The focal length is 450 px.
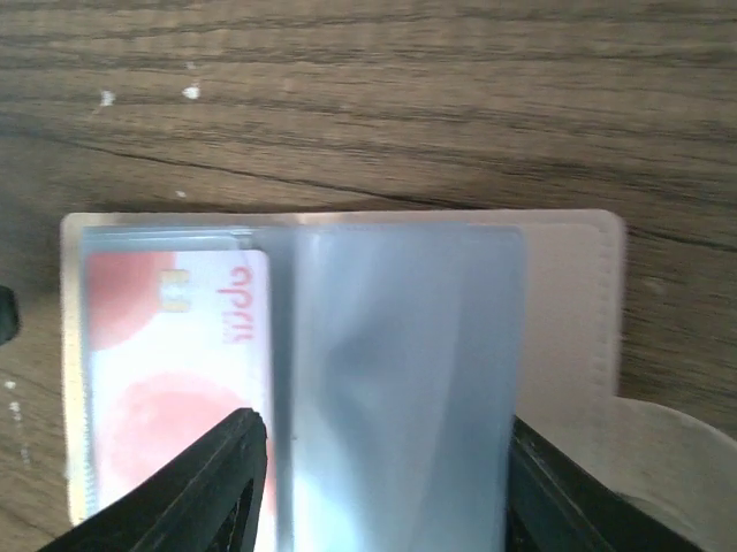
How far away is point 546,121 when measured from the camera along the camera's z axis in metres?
0.103

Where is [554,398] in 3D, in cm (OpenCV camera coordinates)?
(4.4, 2.9, 10.6)

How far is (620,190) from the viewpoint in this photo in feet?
0.326

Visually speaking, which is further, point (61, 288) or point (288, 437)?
point (61, 288)

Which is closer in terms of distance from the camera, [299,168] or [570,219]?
[570,219]

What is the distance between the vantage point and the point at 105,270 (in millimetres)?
123

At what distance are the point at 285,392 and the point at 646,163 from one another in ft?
0.328

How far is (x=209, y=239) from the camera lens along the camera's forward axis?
0.382ft

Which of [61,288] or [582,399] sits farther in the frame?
[61,288]

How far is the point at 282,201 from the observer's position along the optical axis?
125 millimetres

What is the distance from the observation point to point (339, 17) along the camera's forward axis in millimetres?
118

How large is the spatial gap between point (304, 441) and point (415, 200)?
0.220ft

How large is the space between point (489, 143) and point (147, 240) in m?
0.092

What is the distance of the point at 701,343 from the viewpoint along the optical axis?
0.096m

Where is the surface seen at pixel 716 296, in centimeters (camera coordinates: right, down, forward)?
(7.5, 0.4, 9.4)

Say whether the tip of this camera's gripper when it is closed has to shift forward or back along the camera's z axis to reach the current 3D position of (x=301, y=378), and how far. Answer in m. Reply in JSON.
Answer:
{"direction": "forward", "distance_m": 0.018}

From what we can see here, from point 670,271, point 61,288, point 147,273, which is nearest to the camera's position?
point 670,271

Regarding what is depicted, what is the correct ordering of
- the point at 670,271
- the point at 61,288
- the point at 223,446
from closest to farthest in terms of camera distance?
the point at 223,446
the point at 670,271
the point at 61,288

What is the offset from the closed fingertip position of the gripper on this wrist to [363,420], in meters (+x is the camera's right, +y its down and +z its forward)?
(-0.002, 0.000, 0.010)

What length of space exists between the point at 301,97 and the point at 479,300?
7.3cm

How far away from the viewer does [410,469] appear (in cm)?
10.1

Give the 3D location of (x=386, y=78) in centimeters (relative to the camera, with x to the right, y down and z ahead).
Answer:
(0.5, -5.1, 11.5)

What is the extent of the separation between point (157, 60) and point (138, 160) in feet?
0.102

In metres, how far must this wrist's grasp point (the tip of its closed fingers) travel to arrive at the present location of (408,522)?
0.024

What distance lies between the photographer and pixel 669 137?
9.6 centimetres

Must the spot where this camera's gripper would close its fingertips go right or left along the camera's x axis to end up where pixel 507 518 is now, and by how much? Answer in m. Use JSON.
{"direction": "right", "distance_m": 0.025}

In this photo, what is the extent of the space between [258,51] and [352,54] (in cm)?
2.9
